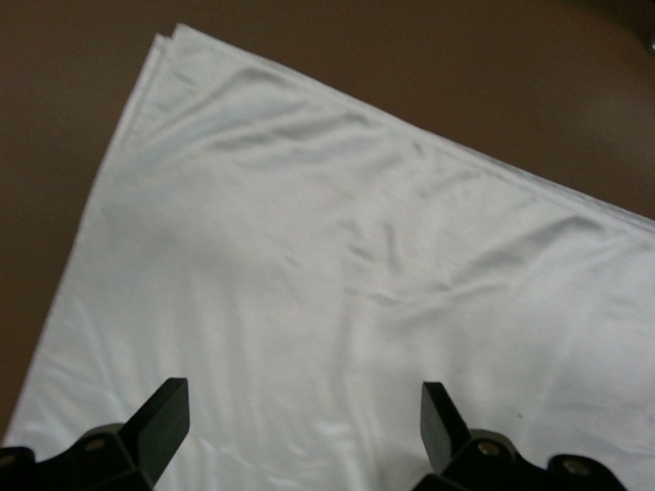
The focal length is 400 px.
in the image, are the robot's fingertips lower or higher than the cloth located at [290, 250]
lower
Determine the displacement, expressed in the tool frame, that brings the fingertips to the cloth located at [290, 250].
left: 2.7 centimetres / up: 4.4 centimetres / forward: 20.2 centimetres
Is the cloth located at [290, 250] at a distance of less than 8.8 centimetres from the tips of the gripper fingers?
no
